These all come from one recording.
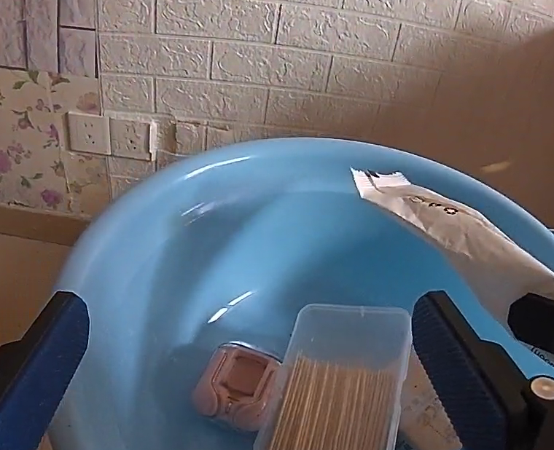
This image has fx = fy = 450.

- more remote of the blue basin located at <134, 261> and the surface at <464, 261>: the blue basin located at <134, 261>
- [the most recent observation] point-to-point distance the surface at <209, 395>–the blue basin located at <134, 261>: 2.9 inches
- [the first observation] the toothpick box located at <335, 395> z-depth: 7.8 inches
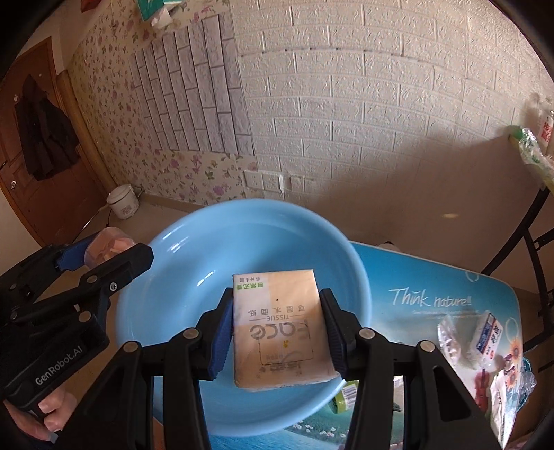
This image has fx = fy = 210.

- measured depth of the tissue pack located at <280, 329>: 3.8 inches
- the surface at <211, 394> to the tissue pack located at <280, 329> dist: 5.6 inches
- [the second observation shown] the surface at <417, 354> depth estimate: 2.4 inches
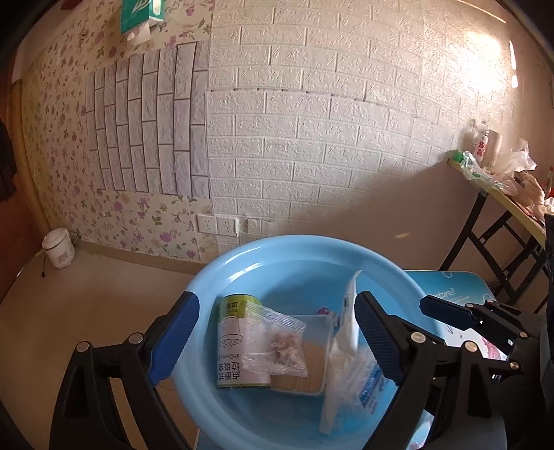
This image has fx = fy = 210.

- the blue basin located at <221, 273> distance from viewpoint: 8.4 inches
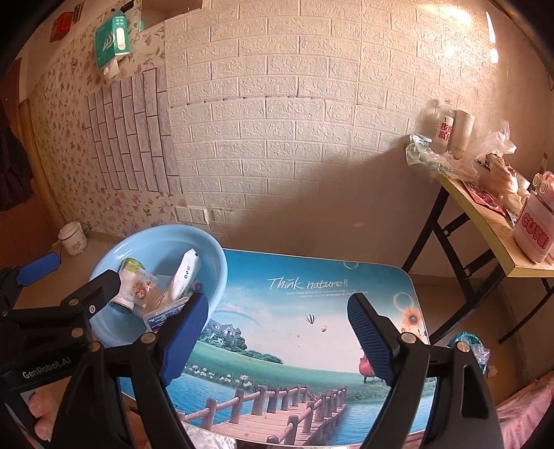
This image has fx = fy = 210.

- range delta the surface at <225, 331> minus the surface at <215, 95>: -11.3 inches
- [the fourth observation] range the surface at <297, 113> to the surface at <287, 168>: 8.2 inches
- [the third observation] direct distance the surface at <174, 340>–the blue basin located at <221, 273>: 5.3 inches
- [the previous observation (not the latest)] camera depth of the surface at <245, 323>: 7.1 inches
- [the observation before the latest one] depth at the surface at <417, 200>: 27.2 inches
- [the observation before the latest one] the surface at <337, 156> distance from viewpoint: 25.3 inches
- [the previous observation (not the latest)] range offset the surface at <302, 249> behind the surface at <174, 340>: 7.2 inches
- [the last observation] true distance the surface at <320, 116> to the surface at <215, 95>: 14.5 inches
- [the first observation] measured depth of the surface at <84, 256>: 6.5 inches
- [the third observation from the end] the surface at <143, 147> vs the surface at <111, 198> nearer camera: the surface at <143, 147>
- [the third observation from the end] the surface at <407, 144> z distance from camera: 19.8 inches
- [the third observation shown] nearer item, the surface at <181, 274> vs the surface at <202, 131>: the surface at <202, 131>
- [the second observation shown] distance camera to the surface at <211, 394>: 6.2 inches
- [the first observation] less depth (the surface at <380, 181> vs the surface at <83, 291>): the surface at <83, 291>
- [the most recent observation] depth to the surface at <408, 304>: 13.6 inches
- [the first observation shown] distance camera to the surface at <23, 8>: 23.9 inches
